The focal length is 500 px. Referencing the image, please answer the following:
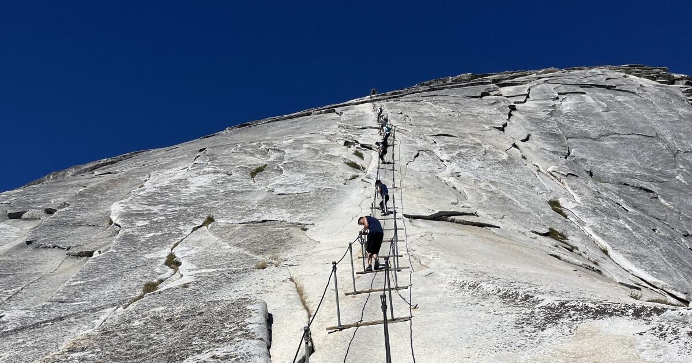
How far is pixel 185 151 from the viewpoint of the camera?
27.1m

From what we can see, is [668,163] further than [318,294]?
Yes

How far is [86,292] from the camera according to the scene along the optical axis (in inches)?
477

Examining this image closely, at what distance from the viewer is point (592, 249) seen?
56.2 ft

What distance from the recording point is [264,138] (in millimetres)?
28656

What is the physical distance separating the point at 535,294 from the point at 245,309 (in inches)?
210

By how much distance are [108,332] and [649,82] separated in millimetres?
46124

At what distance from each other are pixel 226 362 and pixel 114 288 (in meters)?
6.14

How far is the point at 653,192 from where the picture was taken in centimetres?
2481

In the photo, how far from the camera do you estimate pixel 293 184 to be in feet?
65.9

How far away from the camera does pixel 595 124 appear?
32.1 m

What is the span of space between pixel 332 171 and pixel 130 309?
11930 millimetres

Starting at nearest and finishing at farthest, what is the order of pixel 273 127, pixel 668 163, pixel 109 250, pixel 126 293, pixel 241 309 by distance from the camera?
pixel 241 309, pixel 126 293, pixel 109 250, pixel 668 163, pixel 273 127

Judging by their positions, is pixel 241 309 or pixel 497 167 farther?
pixel 497 167

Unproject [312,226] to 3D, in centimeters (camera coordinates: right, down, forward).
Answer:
(-107, 144, 1619)

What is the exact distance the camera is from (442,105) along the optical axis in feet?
123

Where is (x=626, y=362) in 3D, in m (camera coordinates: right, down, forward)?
(3.53, 2.28, 6.34)

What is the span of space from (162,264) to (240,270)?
240 centimetres

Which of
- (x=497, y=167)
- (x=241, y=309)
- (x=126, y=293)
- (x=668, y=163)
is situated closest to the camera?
(x=241, y=309)

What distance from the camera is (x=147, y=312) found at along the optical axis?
10.3 metres

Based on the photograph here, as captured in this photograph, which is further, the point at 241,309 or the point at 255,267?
the point at 255,267

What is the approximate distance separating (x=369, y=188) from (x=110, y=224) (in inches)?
368

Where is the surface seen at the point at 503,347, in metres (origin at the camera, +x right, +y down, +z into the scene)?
(2.38, 2.51, 7.62)
